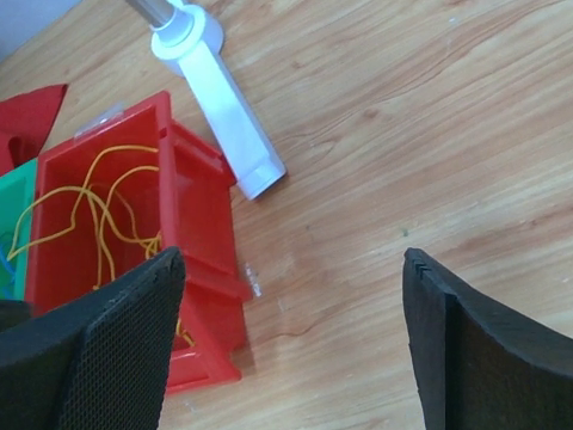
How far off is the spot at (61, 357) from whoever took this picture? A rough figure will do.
approx. 0.08 m
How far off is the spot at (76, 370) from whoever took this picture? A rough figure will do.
approx. 0.08 m
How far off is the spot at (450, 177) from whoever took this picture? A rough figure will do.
approx. 0.30 m
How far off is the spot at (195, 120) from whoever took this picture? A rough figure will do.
approx. 0.43 m
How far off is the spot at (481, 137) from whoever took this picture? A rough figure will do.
approx. 0.30 m
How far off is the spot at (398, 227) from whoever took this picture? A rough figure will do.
approx. 0.31 m
